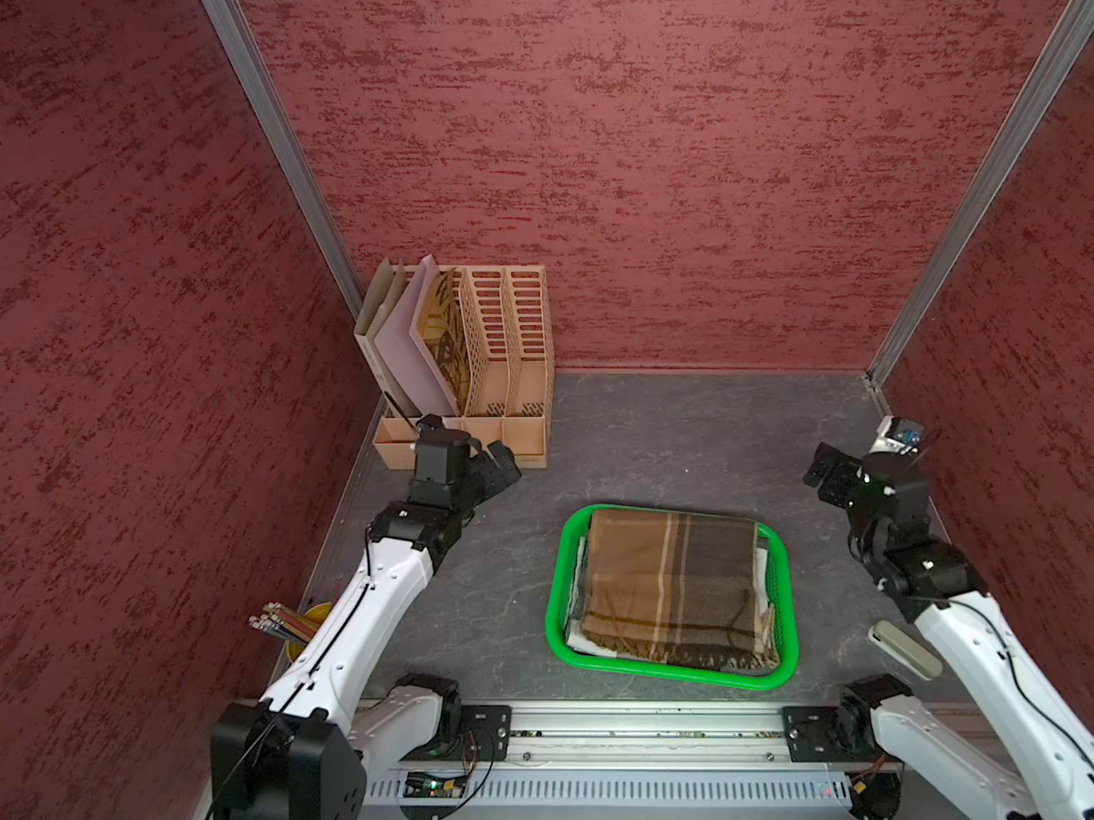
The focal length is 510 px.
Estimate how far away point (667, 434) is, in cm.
111.7
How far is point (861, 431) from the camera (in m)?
1.133
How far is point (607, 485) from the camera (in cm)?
103.3
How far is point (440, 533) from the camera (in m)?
0.566
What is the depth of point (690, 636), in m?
0.732
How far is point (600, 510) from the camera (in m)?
0.882
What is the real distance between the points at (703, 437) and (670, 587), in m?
0.403
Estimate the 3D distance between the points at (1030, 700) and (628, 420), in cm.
81.5
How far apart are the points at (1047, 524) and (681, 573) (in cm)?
56.9
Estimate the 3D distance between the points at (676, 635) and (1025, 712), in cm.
40.4
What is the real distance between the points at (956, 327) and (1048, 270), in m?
0.216
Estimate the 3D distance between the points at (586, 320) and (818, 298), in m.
0.507
